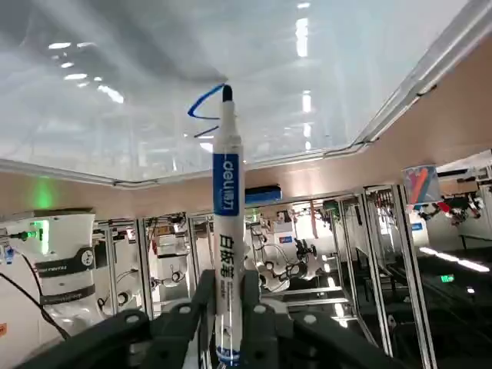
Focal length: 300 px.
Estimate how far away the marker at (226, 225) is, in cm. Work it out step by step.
True size ≈ 1.3 cm
Edges: (214, 225), (243, 225)
Apparent size = 243 - 214 = 29 px
Distance from the camera = focal length · true size / apparent size = 300 · 1.3 / 29 = 13.4 cm
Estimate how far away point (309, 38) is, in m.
0.11
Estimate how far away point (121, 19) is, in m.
0.09
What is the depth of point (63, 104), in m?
0.14
